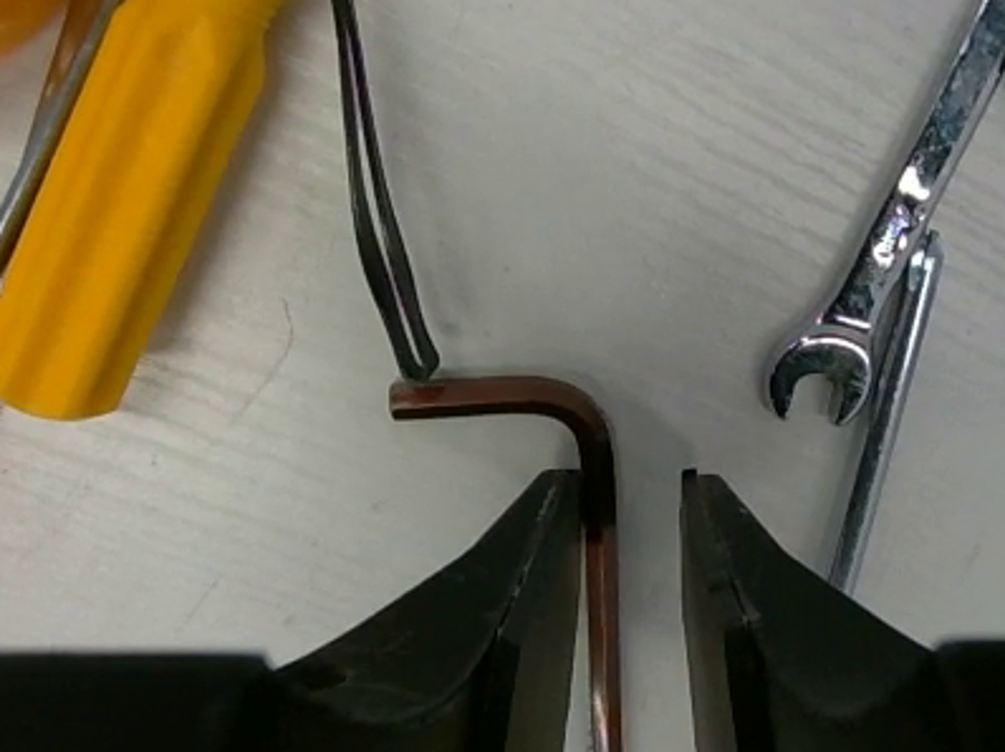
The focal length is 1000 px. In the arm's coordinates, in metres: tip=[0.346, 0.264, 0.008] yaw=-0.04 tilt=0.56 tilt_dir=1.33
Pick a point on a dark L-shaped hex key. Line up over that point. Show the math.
Dark L-shaped hex key: at (561, 405)
Where the gripper would land: (626, 487)
Gap right in the picture ≈ -0.010 m
Gap up in the picture ≈ 0.015 m
Picture right, in the arm's axes = (cos(yaw), sin(yaw)) = (cos(-0.04), sin(-0.04)) = (0.999, -0.040)
Picture up, in the arm's axes = (-sin(yaw), cos(yaw)) = (0.040, 0.999)
Move = gap right × picture right + gap up × picture up = -0.010 × (0.999, -0.040) + 0.015 × (0.040, 0.999) = (-0.009, 0.015) m
New position = tip + move = (0.346, 0.264) + (-0.009, 0.015) = (0.337, 0.279) m
Length of the move = √((-0.009)² + 0.015²) = 0.017 m
Lined up already (within 0.02 m)? 0.017 < 0.02, so yes
